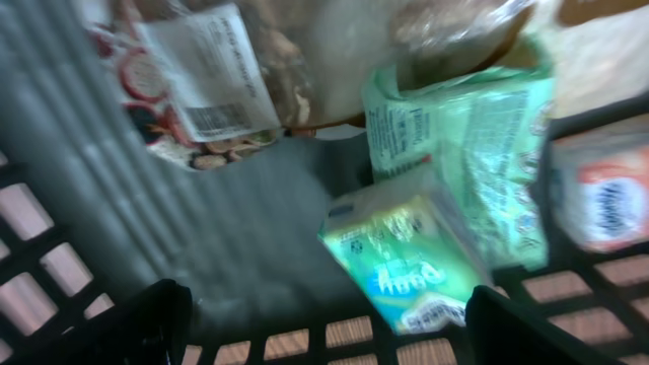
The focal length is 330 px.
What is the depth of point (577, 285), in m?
0.16
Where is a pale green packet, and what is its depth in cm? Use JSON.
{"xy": [470, 122], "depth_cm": 12.3}
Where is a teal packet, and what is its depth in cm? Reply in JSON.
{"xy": [395, 234], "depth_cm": 12.6}
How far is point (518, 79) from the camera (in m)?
0.11
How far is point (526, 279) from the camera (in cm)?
17.3
